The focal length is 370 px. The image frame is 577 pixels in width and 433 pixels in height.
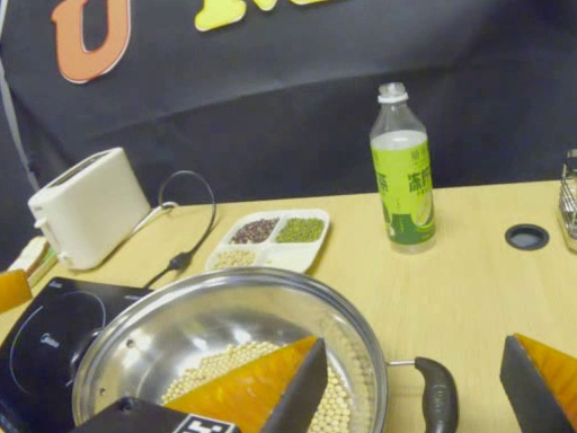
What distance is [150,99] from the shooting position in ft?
2.45

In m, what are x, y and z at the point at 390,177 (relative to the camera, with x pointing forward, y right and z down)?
(0.374, 0.109, -0.048)

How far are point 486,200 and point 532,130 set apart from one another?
0.728 ft

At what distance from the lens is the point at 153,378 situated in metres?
0.32

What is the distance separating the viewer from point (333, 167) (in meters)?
0.71

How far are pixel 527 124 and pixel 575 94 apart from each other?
11.7cm

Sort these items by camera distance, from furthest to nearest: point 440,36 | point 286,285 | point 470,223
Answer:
1. point 440,36
2. point 470,223
3. point 286,285

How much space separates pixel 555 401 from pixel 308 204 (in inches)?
21.38

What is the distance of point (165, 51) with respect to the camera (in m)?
0.68

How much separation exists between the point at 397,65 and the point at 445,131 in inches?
6.49

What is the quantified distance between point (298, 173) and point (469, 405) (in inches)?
23.50

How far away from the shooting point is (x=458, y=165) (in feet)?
2.04

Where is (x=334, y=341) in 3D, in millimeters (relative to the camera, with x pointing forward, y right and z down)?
(271, 31, 112)

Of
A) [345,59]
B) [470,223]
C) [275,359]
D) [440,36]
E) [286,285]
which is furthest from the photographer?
[345,59]

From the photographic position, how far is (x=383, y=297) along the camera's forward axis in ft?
1.20

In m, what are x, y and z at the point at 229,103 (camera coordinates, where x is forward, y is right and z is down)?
(0.703, -0.133, -0.253)

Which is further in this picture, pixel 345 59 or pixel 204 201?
pixel 204 201

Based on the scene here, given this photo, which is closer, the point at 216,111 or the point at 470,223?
the point at 470,223

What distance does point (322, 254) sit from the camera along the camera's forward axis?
467 millimetres

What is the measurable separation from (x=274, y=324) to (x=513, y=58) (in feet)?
1.95

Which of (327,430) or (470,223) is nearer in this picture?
(327,430)

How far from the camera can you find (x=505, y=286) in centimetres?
31.9

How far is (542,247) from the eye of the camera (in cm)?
34.7
